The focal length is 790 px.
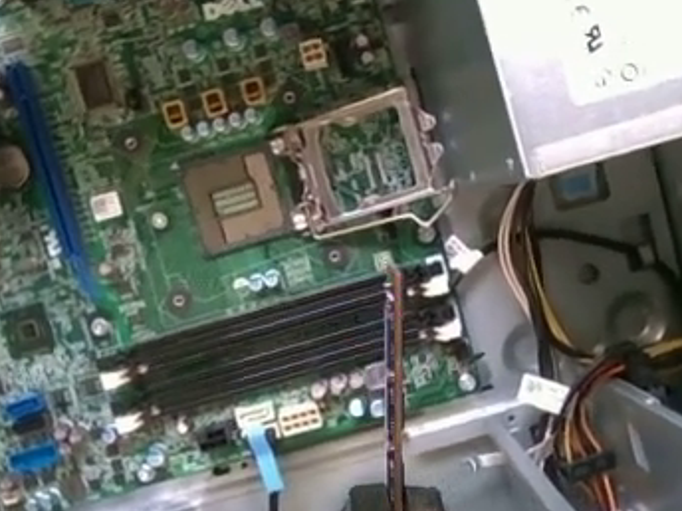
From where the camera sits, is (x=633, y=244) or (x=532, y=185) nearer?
(x=532, y=185)

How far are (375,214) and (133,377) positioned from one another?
0.132 m

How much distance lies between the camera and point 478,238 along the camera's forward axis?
373 millimetres

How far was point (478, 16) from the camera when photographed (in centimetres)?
22.2

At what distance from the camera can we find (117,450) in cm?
36.6

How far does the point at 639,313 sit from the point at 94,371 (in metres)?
0.262

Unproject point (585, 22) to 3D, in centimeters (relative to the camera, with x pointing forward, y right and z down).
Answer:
(21.8, 6.7, -6.4)

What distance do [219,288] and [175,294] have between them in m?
0.020

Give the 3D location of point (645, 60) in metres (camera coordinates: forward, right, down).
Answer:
(0.219, 0.084, -0.054)

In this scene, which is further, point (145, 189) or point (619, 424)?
point (145, 189)

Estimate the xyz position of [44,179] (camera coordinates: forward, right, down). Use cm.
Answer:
(35.2, -13.3, -3.4)

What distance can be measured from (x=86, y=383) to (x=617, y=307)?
0.256 m

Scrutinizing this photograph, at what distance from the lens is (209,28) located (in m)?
0.359

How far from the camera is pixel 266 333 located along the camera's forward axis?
1.177 ft

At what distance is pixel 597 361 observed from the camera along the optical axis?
1.051ft

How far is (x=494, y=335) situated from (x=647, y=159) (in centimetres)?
11.0

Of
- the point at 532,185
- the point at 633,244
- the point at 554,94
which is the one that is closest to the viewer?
the point at 554,94

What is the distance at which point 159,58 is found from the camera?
359mm

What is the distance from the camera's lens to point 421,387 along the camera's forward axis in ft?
1.205

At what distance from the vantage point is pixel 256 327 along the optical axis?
1.177 ft

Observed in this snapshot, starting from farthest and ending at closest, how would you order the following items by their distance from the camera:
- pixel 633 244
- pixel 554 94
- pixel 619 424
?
pixel 633 244 > pixel 619 424 > pixel 554 94

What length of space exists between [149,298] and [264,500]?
11.5 centimetres

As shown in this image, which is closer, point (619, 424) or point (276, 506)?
point (619, 424)
